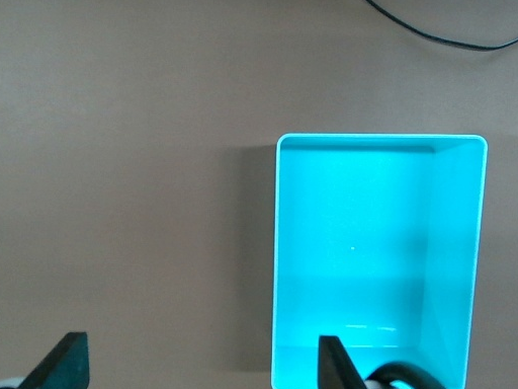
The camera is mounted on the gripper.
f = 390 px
the blue box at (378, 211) lateral position vs fingertips: 0.222 meters to the right.
the blue box depth along approach from the fingertips: 0.391 meters.
